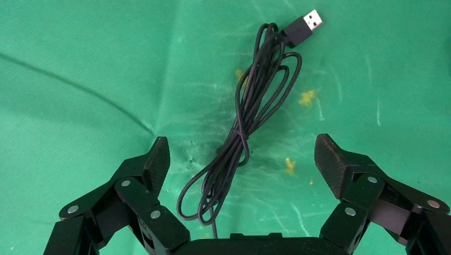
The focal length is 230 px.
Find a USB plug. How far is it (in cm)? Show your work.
Position in the image: (305, 27)
Opposite edges: (297, 19), (309, 36)
Apparent span = √((309 − 297)² + (36 − 19)²) = 21 px
Actual span ≈ 1.5 cm
Depth = focal length × actual span ÷ apparent span = 230 × 1.5 ÷ 21 = 16.4 cm
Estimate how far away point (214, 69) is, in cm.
16.2
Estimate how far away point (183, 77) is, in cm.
15.9
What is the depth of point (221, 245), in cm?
6.7
